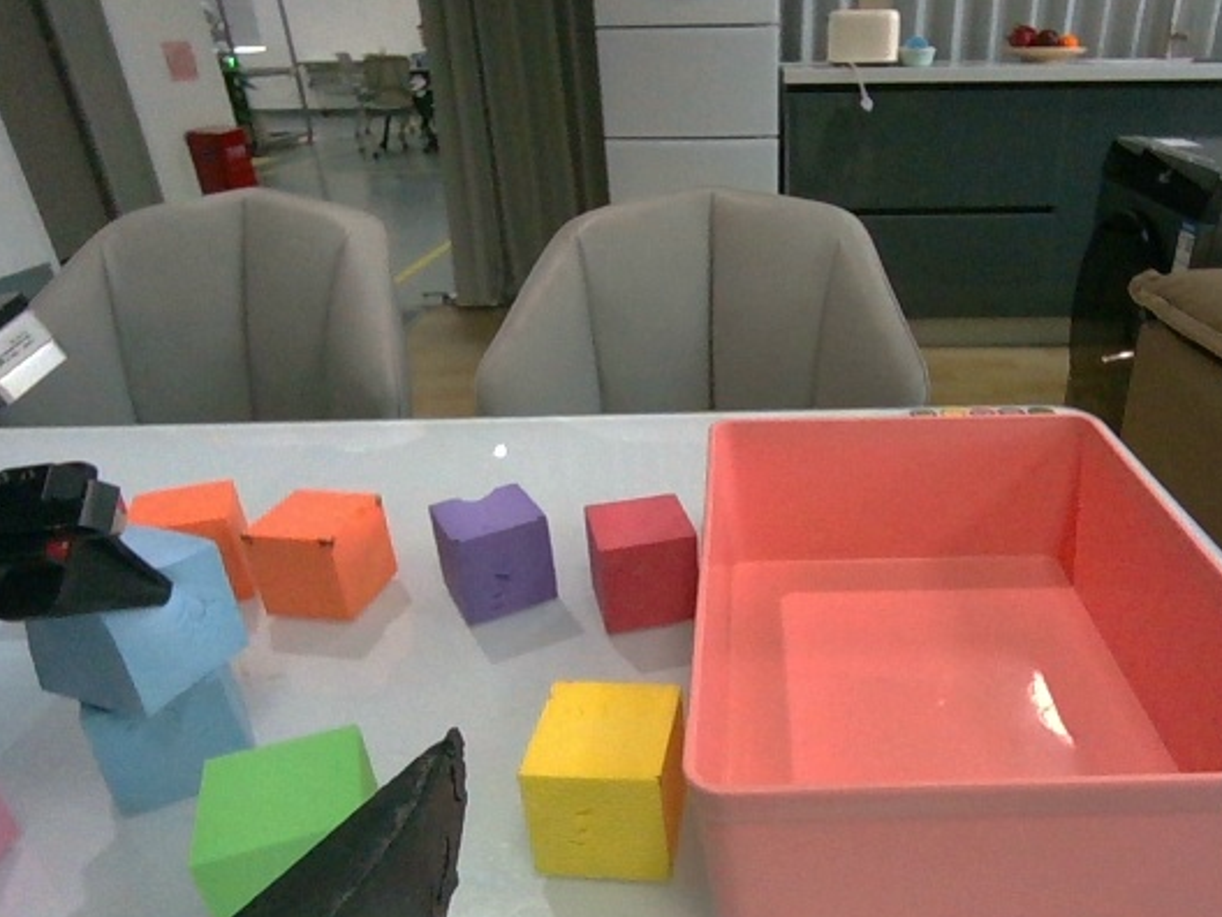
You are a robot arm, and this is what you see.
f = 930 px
1. Would a gripper entering from the right border of the photo reach the pink bin at (982, 668) sooner than one entering from the left border?
yes
2. If this image were split down the middle into two tiles, which tile would lack the pink bin at (982, 668), left or right?
left
